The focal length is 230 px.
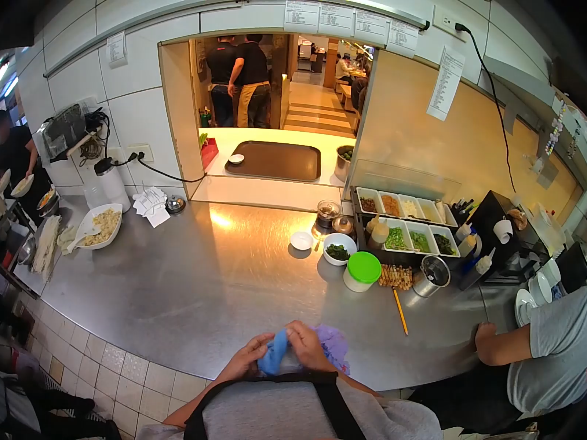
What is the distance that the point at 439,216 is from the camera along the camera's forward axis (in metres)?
0.76

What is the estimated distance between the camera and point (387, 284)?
2.101ft

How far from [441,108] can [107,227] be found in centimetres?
120.1

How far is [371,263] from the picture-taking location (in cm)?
59.4

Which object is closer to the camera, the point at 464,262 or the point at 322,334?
the point at 322,334

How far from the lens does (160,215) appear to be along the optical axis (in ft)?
2.40

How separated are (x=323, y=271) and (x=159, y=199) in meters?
0.65

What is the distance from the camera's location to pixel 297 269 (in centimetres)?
66.3

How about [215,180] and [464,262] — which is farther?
[215,180]

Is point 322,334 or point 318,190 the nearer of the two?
point 322,334

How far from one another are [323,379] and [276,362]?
11.5 cm

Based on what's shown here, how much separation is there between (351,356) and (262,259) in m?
0.38

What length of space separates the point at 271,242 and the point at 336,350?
15.22 inches

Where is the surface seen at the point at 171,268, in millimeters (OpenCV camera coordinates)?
(-373, 148, 609)

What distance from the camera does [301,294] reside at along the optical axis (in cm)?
60.9

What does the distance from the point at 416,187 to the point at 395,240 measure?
0.28 meters

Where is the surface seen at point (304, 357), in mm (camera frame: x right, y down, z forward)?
(24, 259, 367)

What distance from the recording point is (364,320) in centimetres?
55.7

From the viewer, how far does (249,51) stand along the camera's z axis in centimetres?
175.7

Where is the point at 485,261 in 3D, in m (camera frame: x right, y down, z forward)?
(0.653, 0.127, 0.542)

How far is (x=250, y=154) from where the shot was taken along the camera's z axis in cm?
110.7
